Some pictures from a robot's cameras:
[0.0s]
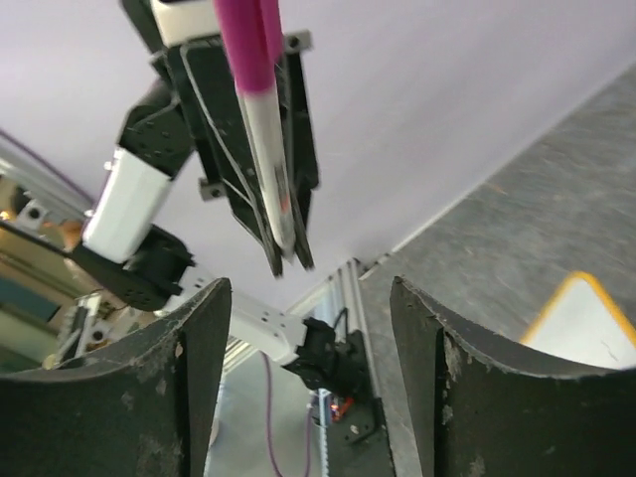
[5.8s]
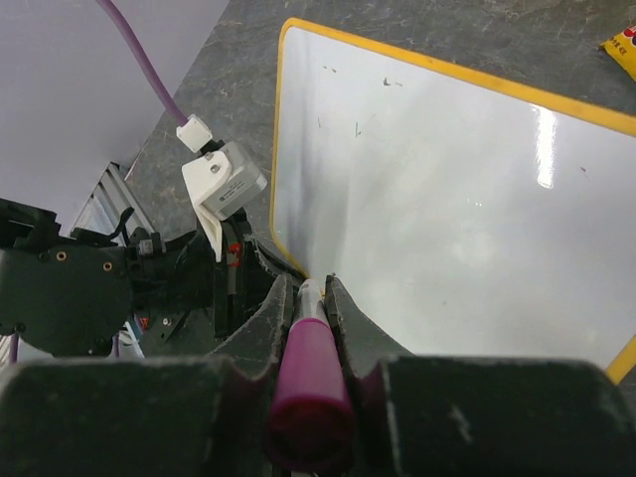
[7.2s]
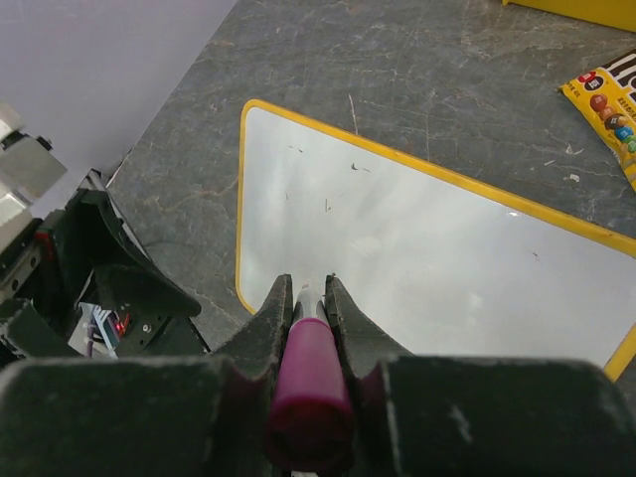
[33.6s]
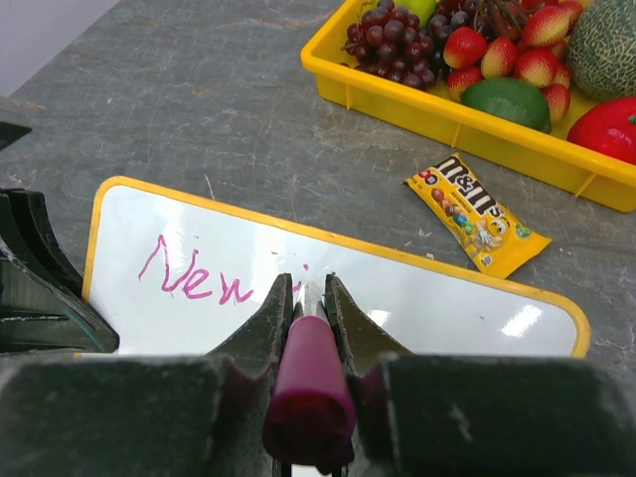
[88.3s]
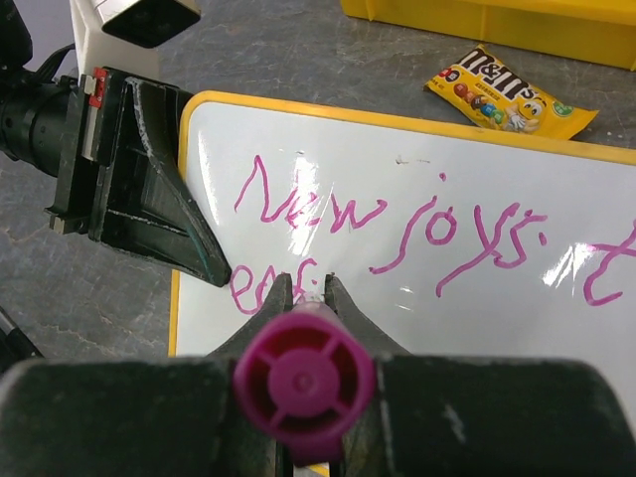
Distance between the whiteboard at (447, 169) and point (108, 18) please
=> 19cm
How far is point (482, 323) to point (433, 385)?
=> 16cm
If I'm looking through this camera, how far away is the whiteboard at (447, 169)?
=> 18cm
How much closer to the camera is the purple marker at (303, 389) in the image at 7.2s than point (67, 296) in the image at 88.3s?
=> 34cm
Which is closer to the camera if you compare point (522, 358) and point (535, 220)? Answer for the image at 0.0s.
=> point (522, 358)
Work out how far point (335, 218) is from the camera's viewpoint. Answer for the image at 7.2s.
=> 28cm
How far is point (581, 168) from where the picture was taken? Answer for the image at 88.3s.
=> 16cm
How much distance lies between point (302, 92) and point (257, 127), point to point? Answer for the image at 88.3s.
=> 23cm
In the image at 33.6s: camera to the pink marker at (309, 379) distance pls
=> 7cm
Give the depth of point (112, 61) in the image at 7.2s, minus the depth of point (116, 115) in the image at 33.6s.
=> 16cm
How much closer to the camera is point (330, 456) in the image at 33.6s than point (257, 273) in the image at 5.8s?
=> 24cm
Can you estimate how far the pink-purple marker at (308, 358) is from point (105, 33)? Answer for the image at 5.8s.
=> 72cm
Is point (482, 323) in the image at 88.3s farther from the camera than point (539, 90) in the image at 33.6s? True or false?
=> false
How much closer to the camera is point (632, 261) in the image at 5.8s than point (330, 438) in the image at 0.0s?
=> 45cm
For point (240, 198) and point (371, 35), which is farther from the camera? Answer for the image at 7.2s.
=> point (371, 35)
